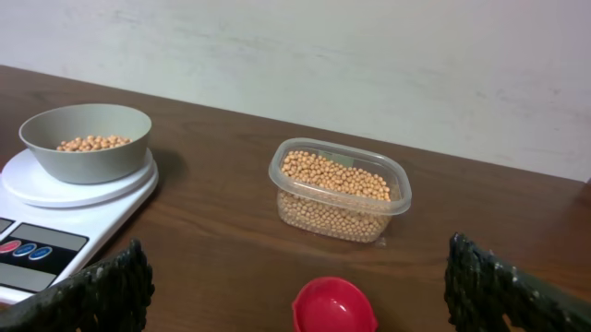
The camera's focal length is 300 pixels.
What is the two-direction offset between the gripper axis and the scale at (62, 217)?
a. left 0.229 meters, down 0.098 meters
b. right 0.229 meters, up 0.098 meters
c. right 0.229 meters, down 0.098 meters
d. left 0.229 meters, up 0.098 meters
a

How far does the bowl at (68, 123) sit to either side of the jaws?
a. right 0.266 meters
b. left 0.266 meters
b

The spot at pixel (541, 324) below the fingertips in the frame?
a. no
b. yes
b

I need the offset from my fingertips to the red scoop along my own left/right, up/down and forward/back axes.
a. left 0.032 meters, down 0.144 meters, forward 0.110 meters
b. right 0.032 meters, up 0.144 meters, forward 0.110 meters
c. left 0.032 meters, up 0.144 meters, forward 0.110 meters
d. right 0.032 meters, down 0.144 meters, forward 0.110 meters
d

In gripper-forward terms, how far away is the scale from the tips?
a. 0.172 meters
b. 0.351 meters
a

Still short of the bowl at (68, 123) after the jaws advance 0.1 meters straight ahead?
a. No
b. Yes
b

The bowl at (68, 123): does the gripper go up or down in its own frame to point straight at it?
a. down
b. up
a

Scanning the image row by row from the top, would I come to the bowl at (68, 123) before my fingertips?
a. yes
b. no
a

